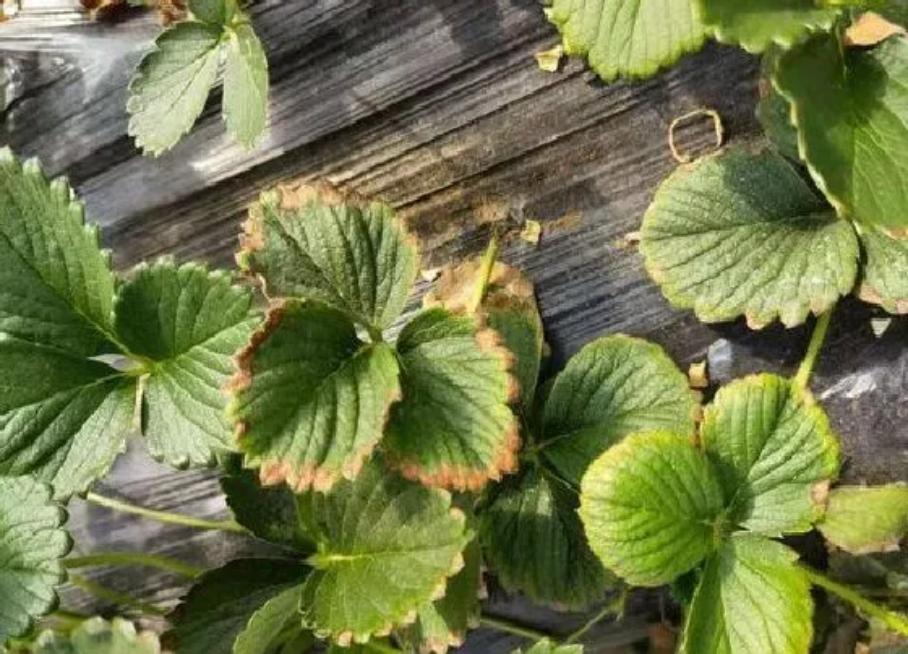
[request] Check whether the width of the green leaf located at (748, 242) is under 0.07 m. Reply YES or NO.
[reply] YES
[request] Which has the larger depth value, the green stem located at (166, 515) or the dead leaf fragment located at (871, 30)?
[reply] the green stem
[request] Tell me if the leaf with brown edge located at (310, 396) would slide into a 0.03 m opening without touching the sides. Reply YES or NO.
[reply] NO
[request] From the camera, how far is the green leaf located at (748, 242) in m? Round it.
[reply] about 0.53 m
